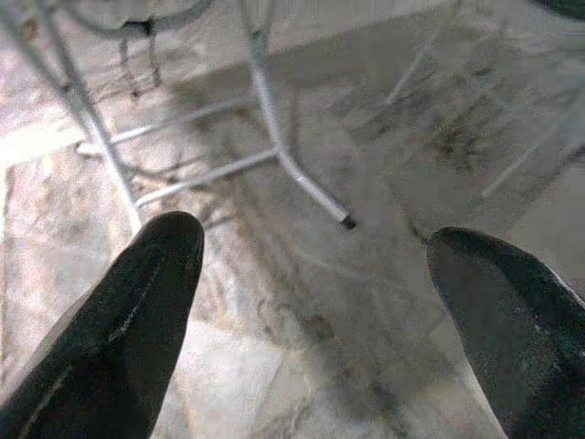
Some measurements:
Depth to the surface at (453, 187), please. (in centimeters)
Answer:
Estimated at 91.7 centimeters.
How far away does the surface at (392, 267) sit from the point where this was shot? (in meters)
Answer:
0.814 meters, roughly.
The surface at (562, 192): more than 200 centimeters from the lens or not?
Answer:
no
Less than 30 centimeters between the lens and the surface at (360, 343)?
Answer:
no
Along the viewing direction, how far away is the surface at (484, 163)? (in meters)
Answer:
Roughly 0.963 meters.
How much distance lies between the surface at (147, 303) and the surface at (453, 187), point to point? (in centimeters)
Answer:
~95.1 centimeters
